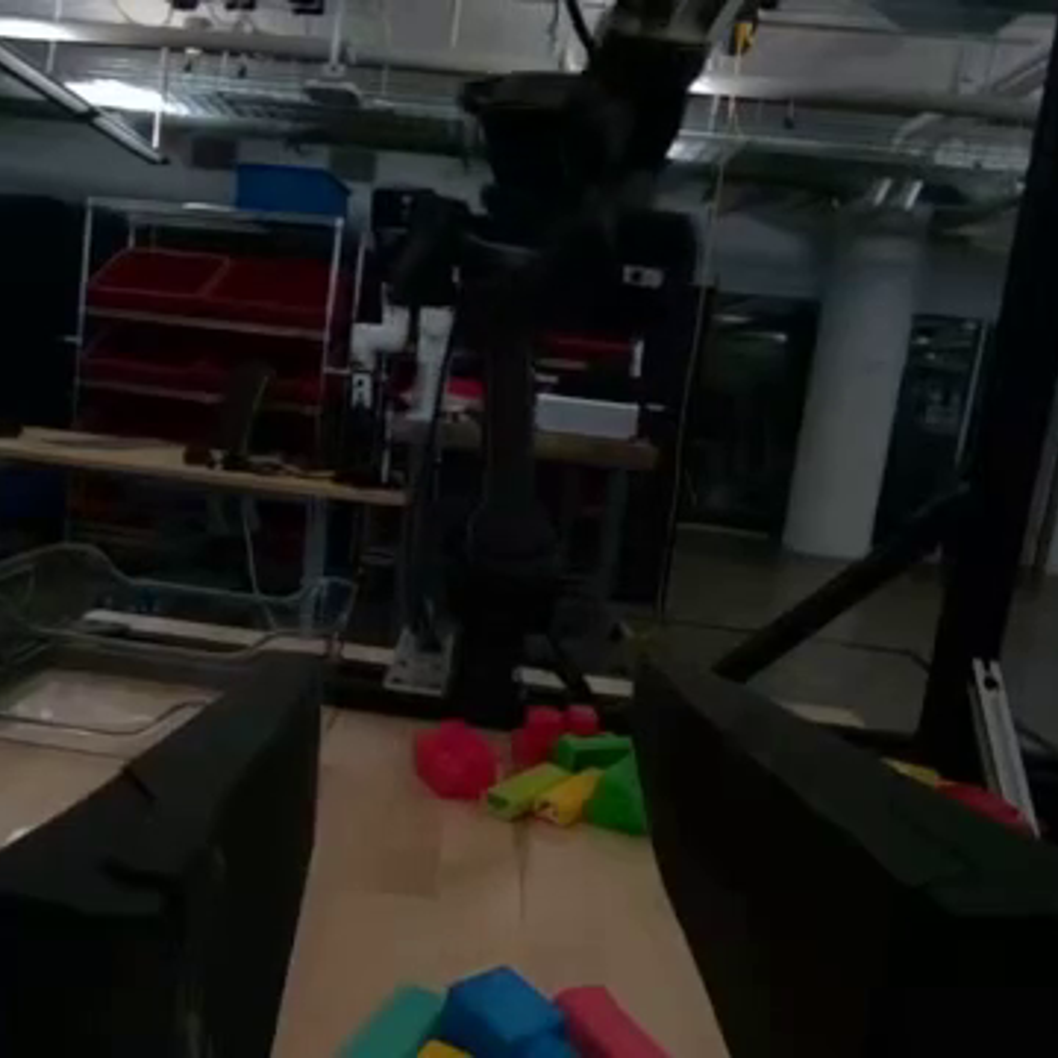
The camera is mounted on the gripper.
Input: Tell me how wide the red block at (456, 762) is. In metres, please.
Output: 0.055 m.
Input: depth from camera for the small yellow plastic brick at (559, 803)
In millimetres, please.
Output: 616 mm.
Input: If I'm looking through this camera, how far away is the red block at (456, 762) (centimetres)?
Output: 63.3 cm.
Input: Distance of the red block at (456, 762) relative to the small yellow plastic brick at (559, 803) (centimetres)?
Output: 7.2 cm.
